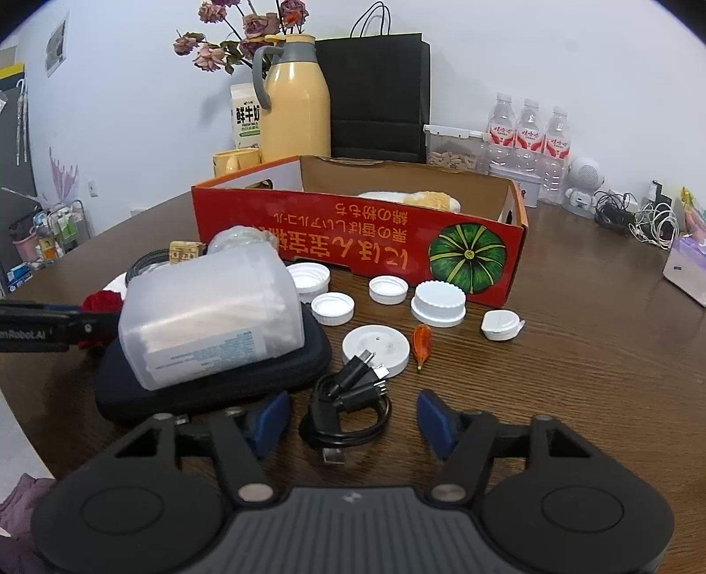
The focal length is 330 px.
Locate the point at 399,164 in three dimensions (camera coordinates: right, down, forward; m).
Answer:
(0.063, -0.215, 0.420)

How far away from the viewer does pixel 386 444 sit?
0.150 m

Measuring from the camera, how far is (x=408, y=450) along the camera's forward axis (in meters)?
0.147

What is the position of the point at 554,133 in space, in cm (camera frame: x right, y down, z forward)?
(41.7, -38.5, 50.8)

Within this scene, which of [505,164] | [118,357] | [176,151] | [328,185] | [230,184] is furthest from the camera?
[176,151]

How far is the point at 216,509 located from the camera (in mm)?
48

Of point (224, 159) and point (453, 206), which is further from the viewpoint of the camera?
point (224, 159)

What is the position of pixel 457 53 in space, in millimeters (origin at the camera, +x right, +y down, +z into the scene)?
(224, -578, 515)

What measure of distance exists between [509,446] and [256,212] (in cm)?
27.9

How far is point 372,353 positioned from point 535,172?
0.618 meters

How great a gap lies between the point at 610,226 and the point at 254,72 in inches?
29.15

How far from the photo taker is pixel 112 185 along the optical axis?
1107 millimetres

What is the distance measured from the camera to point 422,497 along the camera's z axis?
55 millimetres

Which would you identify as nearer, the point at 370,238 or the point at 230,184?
the point at 370,238

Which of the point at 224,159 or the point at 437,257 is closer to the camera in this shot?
the point at 437,257

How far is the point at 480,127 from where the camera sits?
1.966 ft

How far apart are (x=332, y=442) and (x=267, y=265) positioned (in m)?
0.086

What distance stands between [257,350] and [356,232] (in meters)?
0.149

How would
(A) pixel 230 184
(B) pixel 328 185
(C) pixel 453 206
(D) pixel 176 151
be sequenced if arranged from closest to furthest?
(C) pixel 453 206 → (A) pixel 230 184 → (B) pixel 328 185 → (D) pixel 176 151

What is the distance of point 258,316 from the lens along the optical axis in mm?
136

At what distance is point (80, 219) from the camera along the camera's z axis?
4.115 ft

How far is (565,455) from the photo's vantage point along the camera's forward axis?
0.231 ft

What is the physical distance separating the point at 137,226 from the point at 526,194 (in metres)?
0.697
